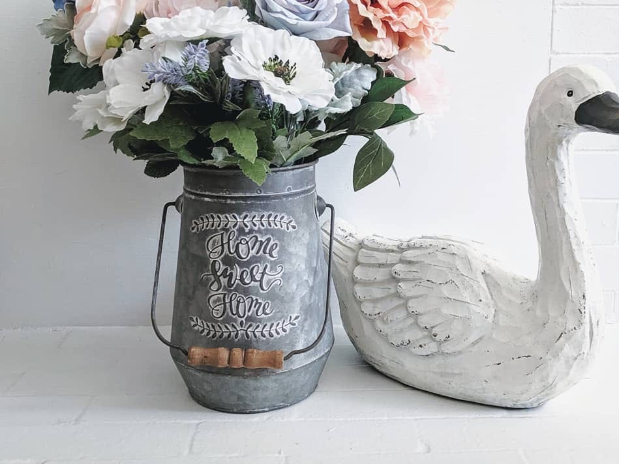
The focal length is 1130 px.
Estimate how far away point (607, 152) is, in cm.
128.3
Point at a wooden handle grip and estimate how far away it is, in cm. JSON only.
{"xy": [235, 358], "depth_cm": 103.4}
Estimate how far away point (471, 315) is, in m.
1.06
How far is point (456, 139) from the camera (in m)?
1.28
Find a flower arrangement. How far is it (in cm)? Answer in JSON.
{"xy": [248, 39], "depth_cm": 95.7}
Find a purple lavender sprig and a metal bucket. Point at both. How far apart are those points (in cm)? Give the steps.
Purple lavender sprig: at (182, 69), depth ≈ 96.0 cm
Metal bucket: at (248, 289), depth ≈ 104.0 cm
Difference in the image plane ≈ 20.4 cm
Depth difference = 104.0 - 96.0 = 8.0 cm
Distance = √(difference in the image plane² + depth difference²) = √(20.4² + 8.0²) = 21.9 cm
